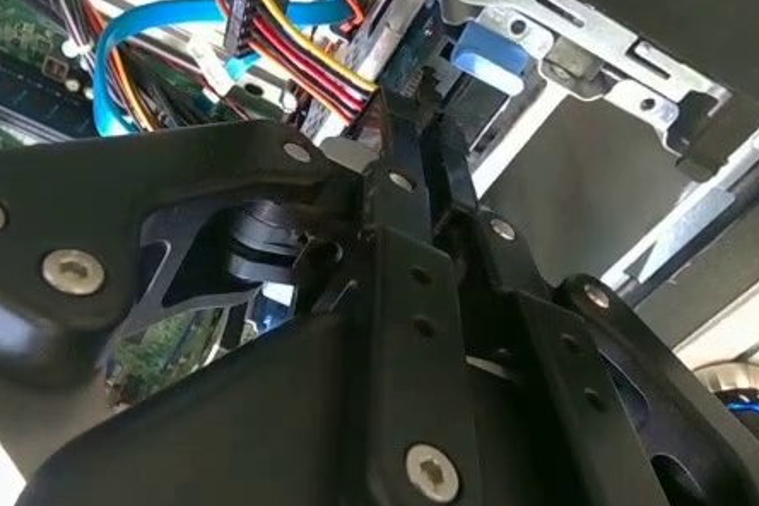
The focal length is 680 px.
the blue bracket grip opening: 1 cm
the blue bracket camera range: 15 cm
